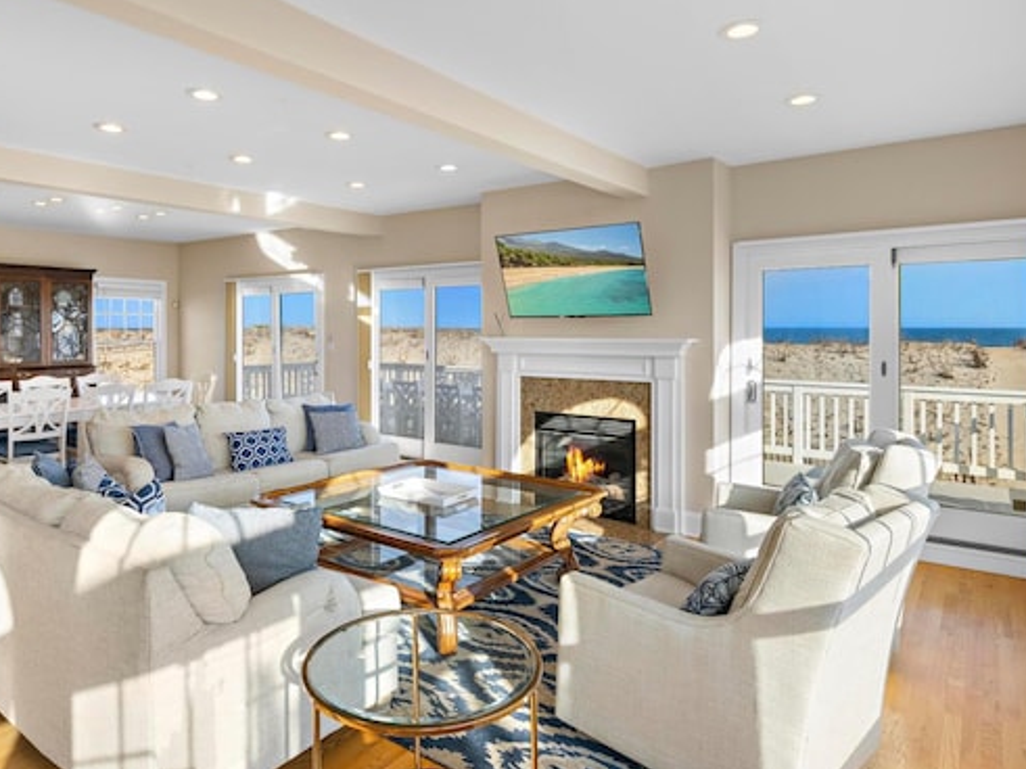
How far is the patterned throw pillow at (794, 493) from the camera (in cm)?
280.7
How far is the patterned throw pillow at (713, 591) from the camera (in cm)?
209.4
